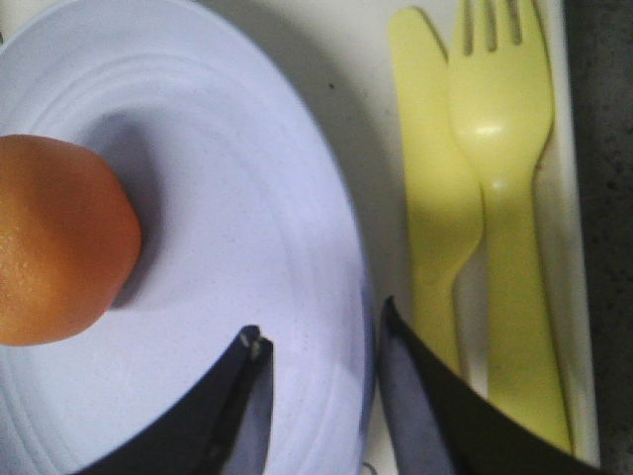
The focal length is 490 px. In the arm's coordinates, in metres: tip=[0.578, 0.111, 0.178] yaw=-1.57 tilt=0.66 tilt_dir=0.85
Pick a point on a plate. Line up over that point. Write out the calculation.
Plate: pixel (221, 157)
Where the gripper would land: (365, 343)
Error right in the picture ≈ -0.057 m
Error up in the picture ≈ 0.060 m
Picture right, in the arm's axes = (cos(yaw), sin(yaw)) = (cos(-1.57), sin(-1.57)) = (0.001, -1.000)
Picture up, in the arm's axes = (-sin(yaw), cos(yaw)) = (1.000, 0.001)
Move = error right × picture right + error up × picture up = -0.057 × (0.001, -1.000) + 0.060 × (1.000, 0.001) = (0.060, 0.057) m
Target = tip + move = (0.578, 0.111) + (0.060, 0.057) = (0.638, 0.168) m
Length of the move = √(0.060² + 0.057²) = 0.083 m
Lined up to begin with (within 0.02 m)? 0.083 ≥ 0.02, so no
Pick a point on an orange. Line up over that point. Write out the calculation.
Orange: pixel (69, 222)
Where the gripper would land: (365, 343)
Error right in the picture ≈ -0.084 m
Error up in the picture ≈ 0.037 m
Picture right, in the arm's axes = (cos(yaw), sin(yaw)) = (cos(-1.57), sin(-1.57)) = (0.001, -1.000)
Picture up, in the arm's axes = (-sin(yaw), cos(yaw)) = (1.000, 0.001)
Move = error right × picture right + error up × picture up = -0.084 × (0.001, -1.000) + 0.037 × (1.000, 0.001) = (0.037, 0.084) m
Target = tip + move = (0.578, 0.111) + (0.037, 0.084) = (0.615, 0.195) m
Length of the move = √(0.037² + 0.084²) = 0.092 m
Lined up to begin with (within 0.02 m)? 0.092 ≥ 0.02, so no
